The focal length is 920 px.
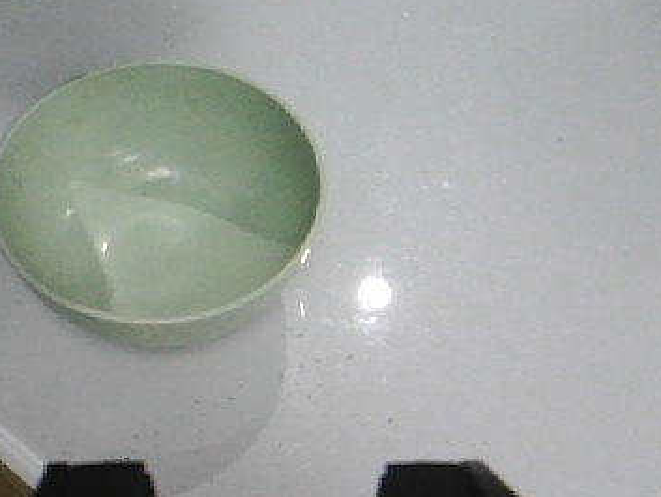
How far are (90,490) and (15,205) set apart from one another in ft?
0.939

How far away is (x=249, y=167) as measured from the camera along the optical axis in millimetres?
411

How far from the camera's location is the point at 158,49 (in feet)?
1.599

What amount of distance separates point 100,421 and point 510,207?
217 millimetres

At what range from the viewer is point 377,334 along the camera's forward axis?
400 mm

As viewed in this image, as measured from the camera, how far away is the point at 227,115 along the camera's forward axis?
407 mm

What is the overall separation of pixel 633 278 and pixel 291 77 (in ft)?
0.639

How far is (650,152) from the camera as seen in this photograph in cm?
48.0

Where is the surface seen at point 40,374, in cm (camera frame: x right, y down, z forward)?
(-12.0, 5.2, 37.2)

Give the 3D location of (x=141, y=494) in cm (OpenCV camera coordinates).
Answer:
(-2.2, 2.8, 10.3)

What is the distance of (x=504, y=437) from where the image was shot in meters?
0.379

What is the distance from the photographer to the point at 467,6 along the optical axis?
0.531m

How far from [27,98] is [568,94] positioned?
0.913 feet

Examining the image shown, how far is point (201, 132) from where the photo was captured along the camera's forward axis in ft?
1.367

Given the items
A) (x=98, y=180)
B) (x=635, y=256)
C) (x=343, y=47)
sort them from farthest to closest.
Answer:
(x=343, y=47) → (x=635, y=256) → (x=98, y=180)

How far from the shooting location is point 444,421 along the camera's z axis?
381 millimetres

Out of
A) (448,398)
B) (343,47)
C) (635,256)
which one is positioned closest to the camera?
(448,398)

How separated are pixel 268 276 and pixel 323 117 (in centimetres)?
10.9

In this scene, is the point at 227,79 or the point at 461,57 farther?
the point at 461,57

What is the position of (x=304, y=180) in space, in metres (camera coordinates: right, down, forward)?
(-0.011, -0.028, 0.381)

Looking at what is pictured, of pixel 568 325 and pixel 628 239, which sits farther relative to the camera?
pixel 628 239

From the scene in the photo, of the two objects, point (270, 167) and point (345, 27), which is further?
point (345, 27)

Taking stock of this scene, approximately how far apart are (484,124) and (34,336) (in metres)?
0.246
